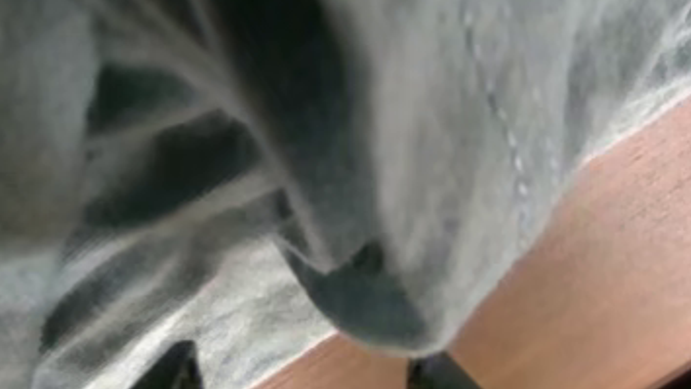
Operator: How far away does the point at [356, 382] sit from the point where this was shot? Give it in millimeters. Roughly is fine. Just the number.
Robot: 168
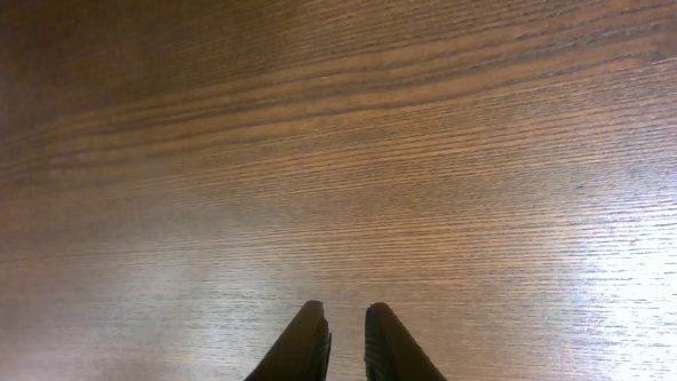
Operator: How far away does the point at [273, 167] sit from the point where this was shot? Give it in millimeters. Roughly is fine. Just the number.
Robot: 226
